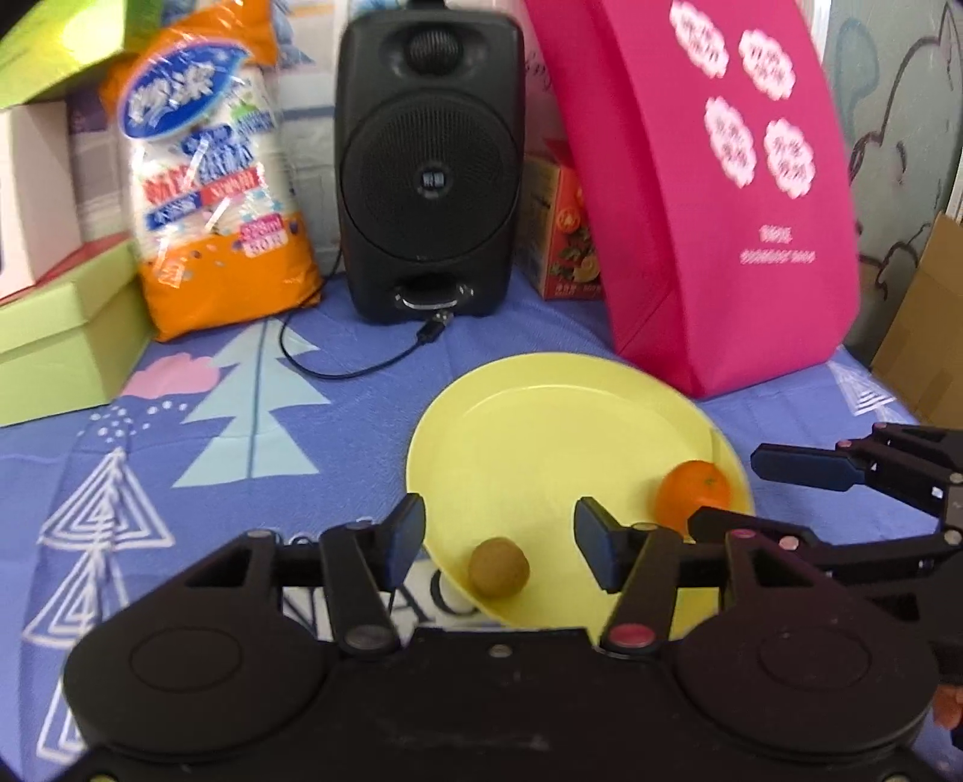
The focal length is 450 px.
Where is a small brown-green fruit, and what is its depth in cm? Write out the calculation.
Location: (498, 567)
Edges: (471, 588), (523, 552)
Size in pixels = √((523 - 471)² + (588 - 552)²) = 63 px
Real size ≈ 2.6 cm
Distance from the camera = focal length × real size / size in pixels = 450 × 2.6 / 63 = 18.6 cm
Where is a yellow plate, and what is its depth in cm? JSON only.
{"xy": [560, 421], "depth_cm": 26.7}
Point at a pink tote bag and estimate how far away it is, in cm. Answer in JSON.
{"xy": [710, 181], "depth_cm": 25.5}
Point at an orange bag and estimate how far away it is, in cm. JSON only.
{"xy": [211, 181], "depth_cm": 24.9}
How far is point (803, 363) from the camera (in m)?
0.34
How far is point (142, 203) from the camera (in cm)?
22.7
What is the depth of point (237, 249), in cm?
27.8
